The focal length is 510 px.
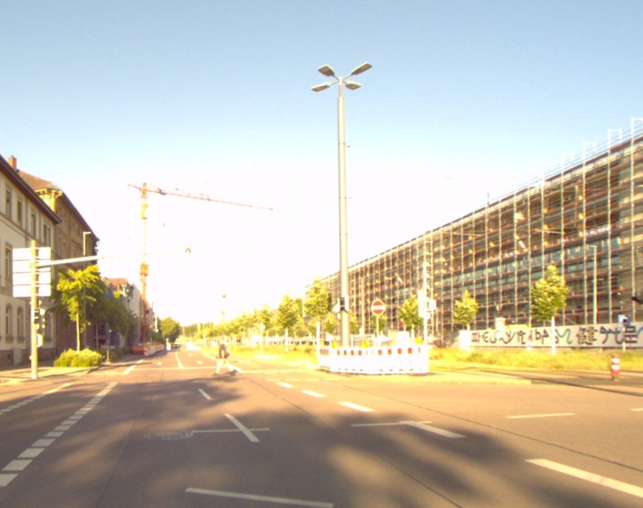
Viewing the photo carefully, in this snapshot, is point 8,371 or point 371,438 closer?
point 371,438

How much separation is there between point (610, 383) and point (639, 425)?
30.7ft

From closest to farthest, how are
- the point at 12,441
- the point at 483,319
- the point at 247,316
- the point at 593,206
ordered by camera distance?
the point at 12,441
the point at 247,316
the point at 593,206
the point at 483,319

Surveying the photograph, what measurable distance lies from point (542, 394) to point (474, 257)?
76101 mm

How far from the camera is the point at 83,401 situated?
1257 centimetres

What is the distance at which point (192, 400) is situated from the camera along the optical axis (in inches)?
513

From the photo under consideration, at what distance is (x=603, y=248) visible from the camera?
65.6m

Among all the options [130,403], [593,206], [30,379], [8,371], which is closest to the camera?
[130,403]

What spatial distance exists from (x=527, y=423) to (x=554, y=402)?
3.62 meters

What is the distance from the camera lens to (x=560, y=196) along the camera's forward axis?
3107 inches

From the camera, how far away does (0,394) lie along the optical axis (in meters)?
13.8

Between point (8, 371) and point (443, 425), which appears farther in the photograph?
point (8, 371)

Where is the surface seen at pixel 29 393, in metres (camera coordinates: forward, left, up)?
(14.25, 9.28, -4.32)

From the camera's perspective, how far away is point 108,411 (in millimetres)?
10807

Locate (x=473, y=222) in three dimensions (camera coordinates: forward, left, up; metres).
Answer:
(86.52, -20.09, 3.74)

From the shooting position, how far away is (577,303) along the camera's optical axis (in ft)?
225

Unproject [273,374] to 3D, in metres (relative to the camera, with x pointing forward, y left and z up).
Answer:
(22.03, 2.14, -5.18)

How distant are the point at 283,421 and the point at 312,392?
5.59 m

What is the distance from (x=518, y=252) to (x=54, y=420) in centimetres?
7251

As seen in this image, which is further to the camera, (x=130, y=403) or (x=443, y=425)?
(x=130, y=403)

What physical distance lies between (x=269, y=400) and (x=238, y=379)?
22.5 feet

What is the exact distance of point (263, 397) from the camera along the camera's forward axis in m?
13.9

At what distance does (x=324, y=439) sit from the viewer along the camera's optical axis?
26.4 feet
